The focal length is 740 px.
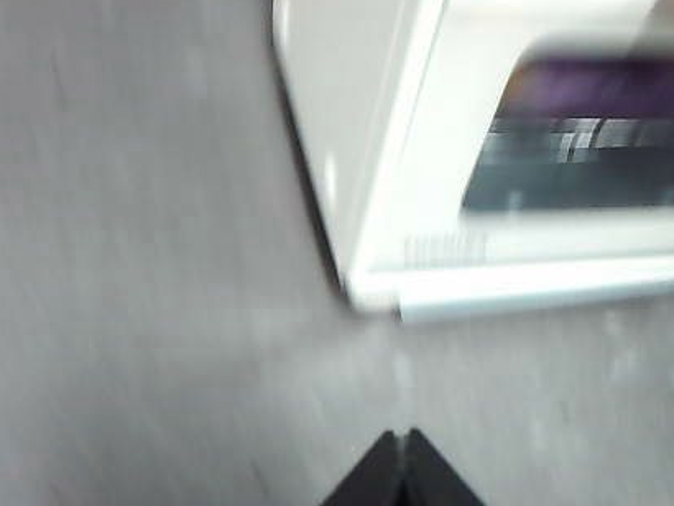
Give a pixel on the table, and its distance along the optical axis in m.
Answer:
(63, 286), 0.352 m

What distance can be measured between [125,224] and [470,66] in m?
0.20

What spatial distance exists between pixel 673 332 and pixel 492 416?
0.13 m

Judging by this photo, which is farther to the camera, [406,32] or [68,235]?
[68,235]

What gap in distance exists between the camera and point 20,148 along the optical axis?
1.336 feet

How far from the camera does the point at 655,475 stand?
0.33 metres

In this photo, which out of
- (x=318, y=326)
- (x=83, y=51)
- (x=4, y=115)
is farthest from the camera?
(x=83, y=51)

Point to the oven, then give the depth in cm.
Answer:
(360, 73), 29.6 cm

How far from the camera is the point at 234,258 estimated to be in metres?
0.38

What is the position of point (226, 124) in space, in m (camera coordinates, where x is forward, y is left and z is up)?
(0.448, 0.064, 0.076)

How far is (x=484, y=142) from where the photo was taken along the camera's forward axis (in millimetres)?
288

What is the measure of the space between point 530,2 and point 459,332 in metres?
0.18

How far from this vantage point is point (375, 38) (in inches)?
10.84

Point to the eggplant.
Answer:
(656,86)

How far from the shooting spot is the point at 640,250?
365 millimetres

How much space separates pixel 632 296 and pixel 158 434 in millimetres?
258

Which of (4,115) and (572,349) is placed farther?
(4,115)

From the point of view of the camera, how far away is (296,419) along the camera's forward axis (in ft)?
1.06

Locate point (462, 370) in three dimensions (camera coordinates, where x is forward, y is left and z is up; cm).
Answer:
(35.3, -6.0, -5.7)

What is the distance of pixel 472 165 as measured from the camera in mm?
296
